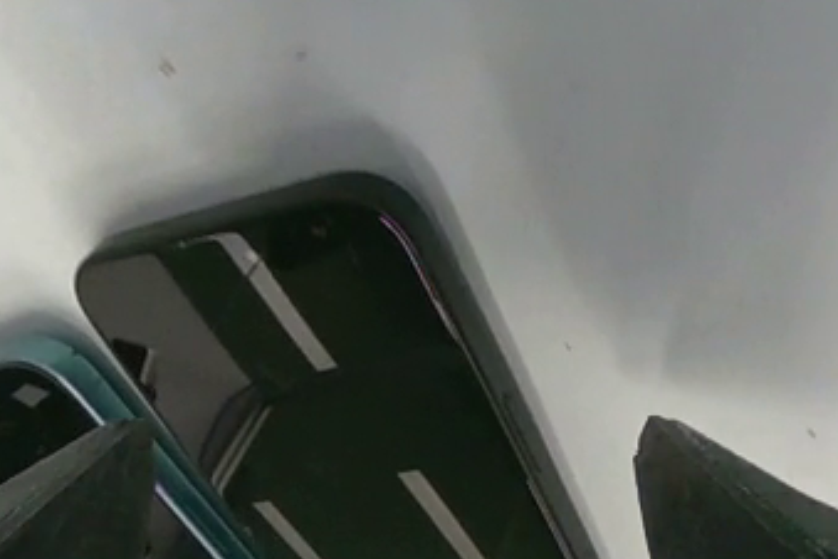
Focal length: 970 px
In this picture, how far from the camera is the phone at (x=310, y=349)? No need to be exact.
17 centimetres
Is the gripper lined up with the phone at (x=310, y=349) to within 3.9 centimetres?
yes
